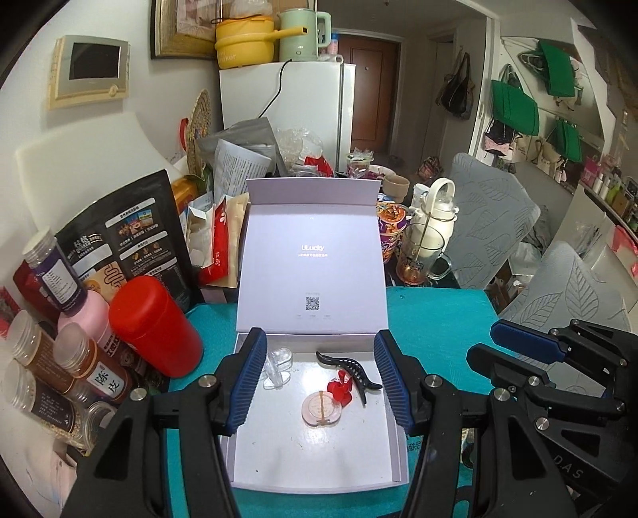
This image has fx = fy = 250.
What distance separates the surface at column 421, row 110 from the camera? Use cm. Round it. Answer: 237 cm.
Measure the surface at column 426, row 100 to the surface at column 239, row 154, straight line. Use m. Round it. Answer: 2.92 m.
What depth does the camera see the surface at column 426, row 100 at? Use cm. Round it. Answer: 221 cm.
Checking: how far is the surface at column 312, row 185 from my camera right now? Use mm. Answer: 383 mm.
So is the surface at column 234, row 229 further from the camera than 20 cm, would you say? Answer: Yes.
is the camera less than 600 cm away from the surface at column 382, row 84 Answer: Yes.
